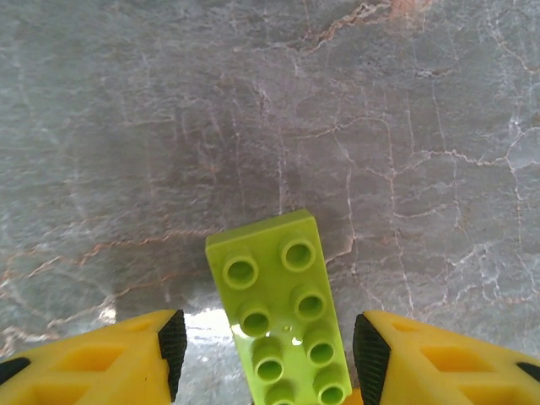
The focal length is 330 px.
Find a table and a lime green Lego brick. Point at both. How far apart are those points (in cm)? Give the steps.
Table: pixel (170, 126), depth ≈ 9.0 cm
Lime green Lego brick: pixel (278, 305), depth ≈ 9.6 cm
Difference across the image ≈ 5.8 cm
Depth difference = 9.6 - 9.0 = 0.6 cm
Total distance = √(difference across the image² + depth difference²) = √(5.8² + 0.6²) = 5.8 cm
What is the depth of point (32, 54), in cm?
8.2
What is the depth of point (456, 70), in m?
0.099
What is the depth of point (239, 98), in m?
0.091
